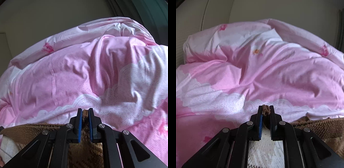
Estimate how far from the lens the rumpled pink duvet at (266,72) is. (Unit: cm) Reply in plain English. The rumpled pink duvet at (266,72) sits about 30.4 centimeters away.
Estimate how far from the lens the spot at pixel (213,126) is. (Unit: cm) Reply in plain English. The spot at pixel (213,126) sits about 14.1 centimeters away.
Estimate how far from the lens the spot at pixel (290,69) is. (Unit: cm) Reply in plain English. The spot at pixel (290,69) sits about 28.0 centimeters away.
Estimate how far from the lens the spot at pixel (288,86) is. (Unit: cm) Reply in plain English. The spot at pixel (288,86) sits about 26.9 centimeters away.
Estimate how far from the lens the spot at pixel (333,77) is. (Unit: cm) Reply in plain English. The spot at pixel (333,77) sits about 22.9 centimeters away.
